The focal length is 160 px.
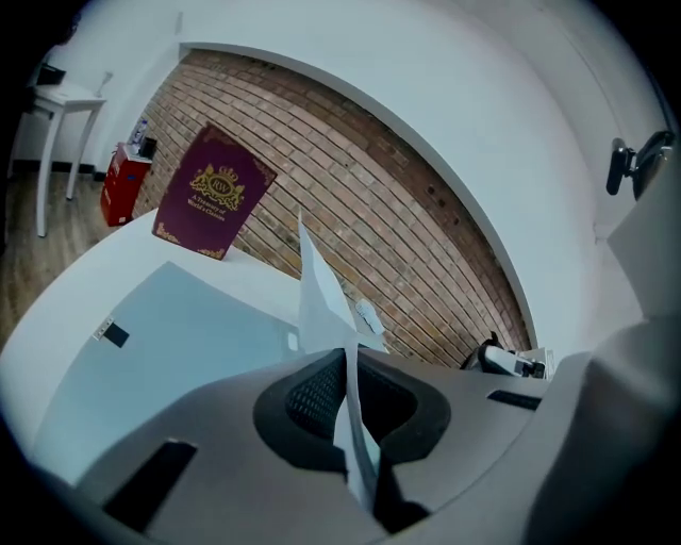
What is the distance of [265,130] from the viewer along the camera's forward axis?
0.545 m

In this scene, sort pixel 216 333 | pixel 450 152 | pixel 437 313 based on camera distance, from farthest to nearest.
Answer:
pixel 437 313 > pixel 450 152 > pixel 216 333

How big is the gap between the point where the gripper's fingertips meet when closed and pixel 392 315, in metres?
0.696

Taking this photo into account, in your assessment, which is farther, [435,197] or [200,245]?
[435,197]

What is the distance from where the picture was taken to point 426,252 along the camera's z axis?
0.676m

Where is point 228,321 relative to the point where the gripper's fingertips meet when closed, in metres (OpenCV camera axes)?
(-0.182, 0.024, 0.101)

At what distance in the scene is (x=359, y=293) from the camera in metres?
0.719

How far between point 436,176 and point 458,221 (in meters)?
0.233

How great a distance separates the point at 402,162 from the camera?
0.586 metres

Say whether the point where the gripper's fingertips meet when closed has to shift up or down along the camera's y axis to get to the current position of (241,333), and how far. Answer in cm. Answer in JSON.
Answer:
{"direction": "down", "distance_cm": 4.2}

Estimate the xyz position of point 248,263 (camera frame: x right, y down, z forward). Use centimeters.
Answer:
(-23.6, -2.0, 37.2)

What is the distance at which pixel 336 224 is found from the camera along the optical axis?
650mm

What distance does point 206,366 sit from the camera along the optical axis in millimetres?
139

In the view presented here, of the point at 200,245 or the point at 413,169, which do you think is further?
the point at 413,169

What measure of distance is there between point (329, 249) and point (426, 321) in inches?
23.99

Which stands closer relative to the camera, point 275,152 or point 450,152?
point 450,152

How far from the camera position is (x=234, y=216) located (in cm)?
26.6

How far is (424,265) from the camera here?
0.689 meters

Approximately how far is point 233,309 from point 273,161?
651 millimetres

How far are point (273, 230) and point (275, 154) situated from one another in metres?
0.336

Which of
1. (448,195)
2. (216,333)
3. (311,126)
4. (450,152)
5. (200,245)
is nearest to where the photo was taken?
(216,333)

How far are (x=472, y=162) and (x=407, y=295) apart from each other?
0.640 m

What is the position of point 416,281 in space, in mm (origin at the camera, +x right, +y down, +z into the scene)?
(347, 47, 706)

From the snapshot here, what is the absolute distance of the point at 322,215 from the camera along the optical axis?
2.105 ft

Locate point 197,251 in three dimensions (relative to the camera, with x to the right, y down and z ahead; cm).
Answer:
(-28.7, -3.9, 25.5)

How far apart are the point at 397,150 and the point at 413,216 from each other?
29.8cm

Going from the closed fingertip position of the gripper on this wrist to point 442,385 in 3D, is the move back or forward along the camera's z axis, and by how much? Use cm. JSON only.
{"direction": "back", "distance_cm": 5.6}
